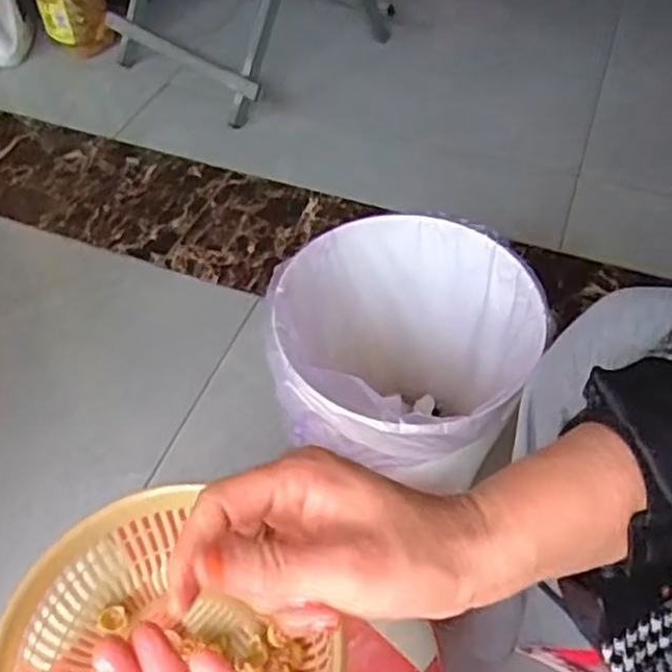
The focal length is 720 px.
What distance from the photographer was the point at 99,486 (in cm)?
84.5

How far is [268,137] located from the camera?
4.216ft

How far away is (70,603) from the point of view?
507mm

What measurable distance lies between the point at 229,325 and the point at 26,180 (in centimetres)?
44.5

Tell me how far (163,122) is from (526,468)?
3.658 feet

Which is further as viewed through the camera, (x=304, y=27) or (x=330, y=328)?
(x=304, y=27)

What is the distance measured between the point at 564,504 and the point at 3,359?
0.848 m

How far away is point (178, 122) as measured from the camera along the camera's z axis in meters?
1.275

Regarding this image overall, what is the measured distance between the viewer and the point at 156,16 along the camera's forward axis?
1.423 metres

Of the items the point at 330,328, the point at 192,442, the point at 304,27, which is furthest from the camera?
the point at 304,27

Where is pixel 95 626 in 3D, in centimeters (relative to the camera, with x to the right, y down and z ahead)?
(-16.8, 19.9, 51.6)

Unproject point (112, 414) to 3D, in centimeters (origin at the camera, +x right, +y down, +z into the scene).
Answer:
(-28.8, 9.7, 93.2)

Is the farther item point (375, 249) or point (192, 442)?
point (192, 442)

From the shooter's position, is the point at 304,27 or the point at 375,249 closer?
the point at 375,249

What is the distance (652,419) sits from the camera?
0.326 m

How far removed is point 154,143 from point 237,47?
35.3 cm

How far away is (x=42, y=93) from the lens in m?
1.306

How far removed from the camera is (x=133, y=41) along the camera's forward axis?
1.315 meters

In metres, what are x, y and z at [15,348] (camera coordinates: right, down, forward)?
(-0.437, 0.014, 0.979)

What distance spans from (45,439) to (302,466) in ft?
2.260

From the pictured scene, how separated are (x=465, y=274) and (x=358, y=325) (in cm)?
12.8

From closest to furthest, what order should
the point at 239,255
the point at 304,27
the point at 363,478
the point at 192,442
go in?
the point at 363,478 < the point at 192,442 < the point at 239,255 < the point at 304,27

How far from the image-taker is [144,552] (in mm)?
535
